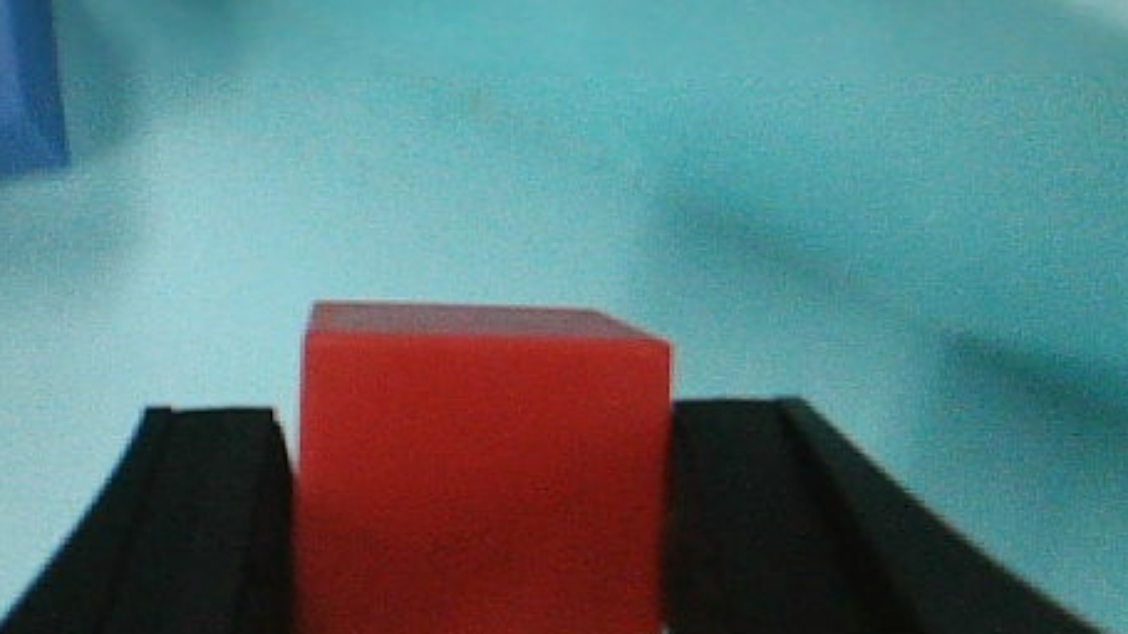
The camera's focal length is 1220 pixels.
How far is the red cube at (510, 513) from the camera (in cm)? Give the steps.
True span ≈ 3.0 cm
Endpoints: (295, 508), (662, 518)
Apparent span = √((662 − 295)² + (518 − 508)²) = 367 px
Depth = focal length × true span / apparent span = 1220 × 3.0 / 367 = 10.0 cm
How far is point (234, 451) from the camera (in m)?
0.10
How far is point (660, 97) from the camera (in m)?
0.20
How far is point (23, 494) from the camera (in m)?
0.20
